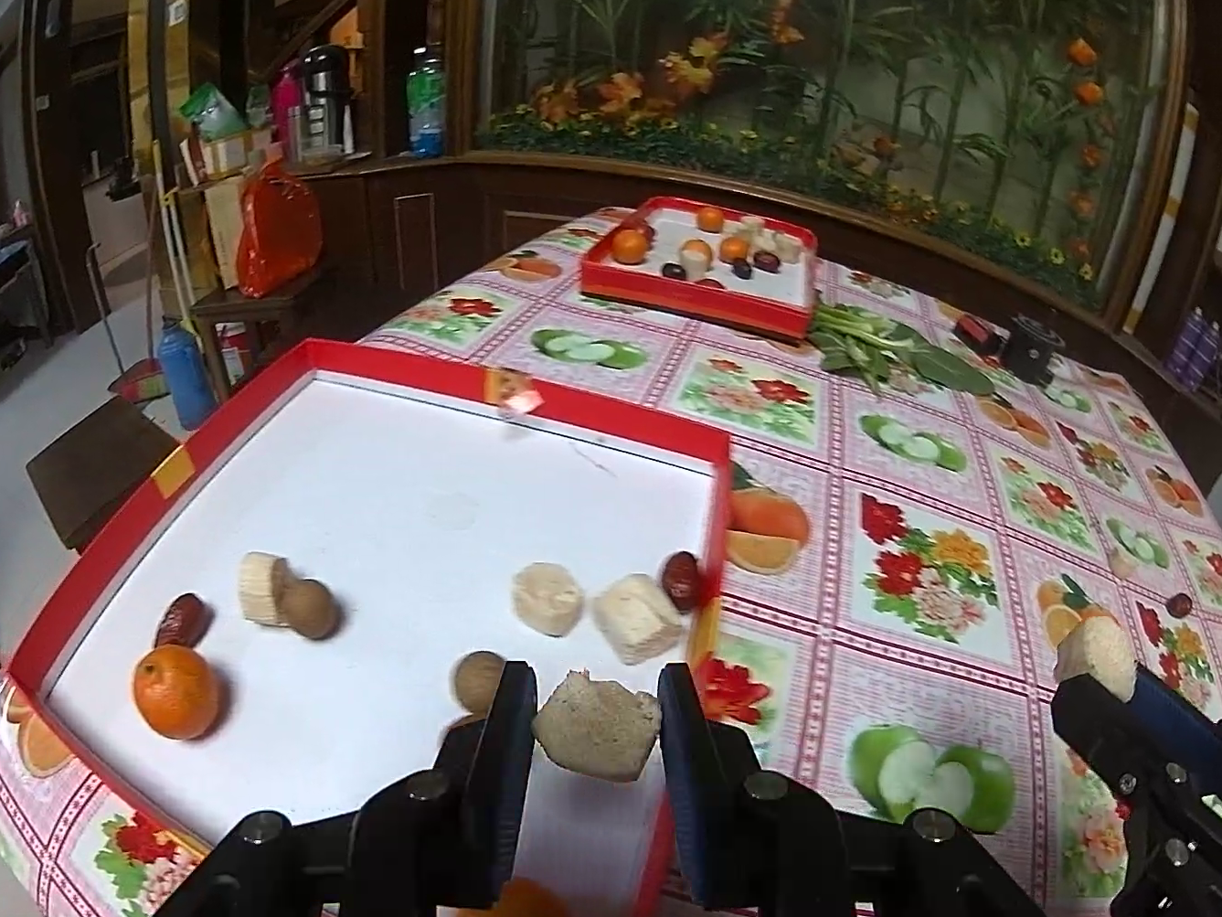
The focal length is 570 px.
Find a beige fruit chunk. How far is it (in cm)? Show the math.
Position in the image: (635, 613)
Opposite edges: (607, 640), (667, 598)
Span in the image = √((667 − 607)² + (640 − 598)²) = 73 px
True span ≈ 2.5 cm
Distance from the camera = focal length × true span ÷ span in the image = 570 × 2.5 ÷ 73 = 19.5 cm
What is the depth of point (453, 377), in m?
0.281
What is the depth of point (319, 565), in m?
0.208
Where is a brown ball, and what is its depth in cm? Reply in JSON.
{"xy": [310, 609], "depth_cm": 17.2}
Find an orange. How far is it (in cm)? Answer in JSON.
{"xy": [178, 696], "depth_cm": 13.5}
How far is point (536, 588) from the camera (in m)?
0.197
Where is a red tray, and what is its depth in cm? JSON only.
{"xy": [777, 303], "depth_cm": 38.0}
